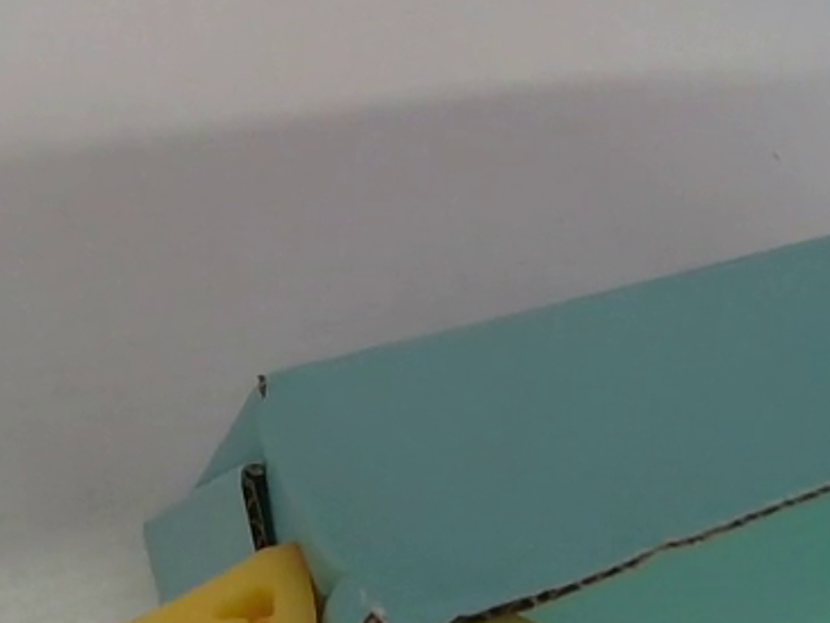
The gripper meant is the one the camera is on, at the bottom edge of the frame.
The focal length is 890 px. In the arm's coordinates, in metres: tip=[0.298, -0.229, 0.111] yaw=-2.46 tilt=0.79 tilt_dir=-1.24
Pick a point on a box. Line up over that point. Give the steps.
Box: at (660, 435)
Going straight down, the gripper lands at: (182, 567)
Gap right in the image ≈ 0.035 m
Gap up in the image ≈ 0.018 m
Image right, in the arm's axes = (cos(yaw), sin(yaw)) = (cos(-2.46), sin(-2.46)) = (-0.777, -0.630)
Image up, in the arm's axes = (-sin(yaw), cos(yaw)) = (0.630, -0.777)
Move = gap right × image right + gap up × image up = 0.035 × (-0.777, -0.630) + 0.018 × (0.630, -0.777) = (-0.016, -0.036) m
New position = tip + move = (0.298, -0.229) + (-0.016, -0.036) = (0.282, -0.265) m
Length of the move = √((-0.016)² + (-0.036)²) = 0.039 m
Lined up before the move (within 0.02 m)? 0.039 ≥ 0.02, so no
